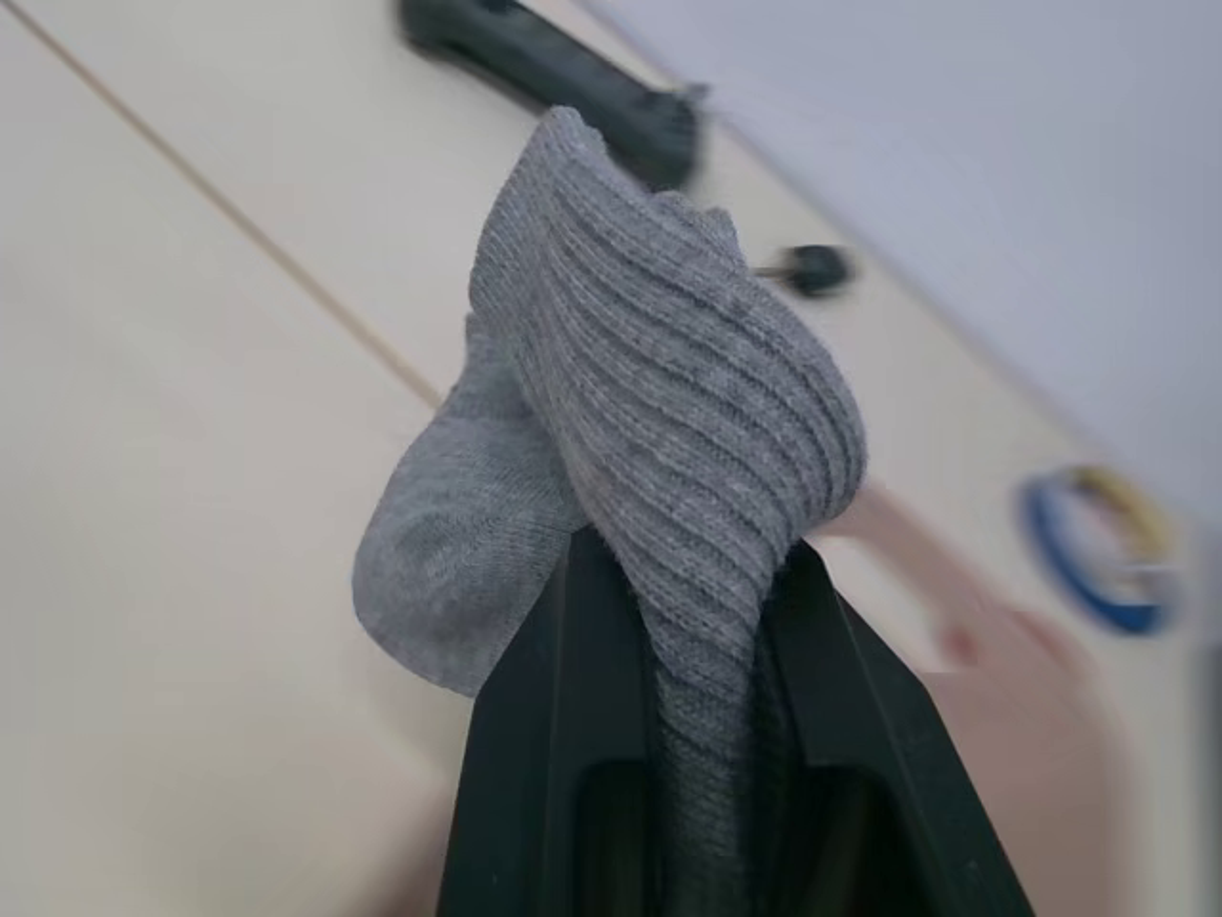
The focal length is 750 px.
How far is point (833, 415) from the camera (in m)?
0.07
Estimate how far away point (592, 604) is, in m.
0.07
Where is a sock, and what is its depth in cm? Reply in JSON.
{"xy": [701, 421], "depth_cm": 7.1}
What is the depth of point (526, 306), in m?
0.10
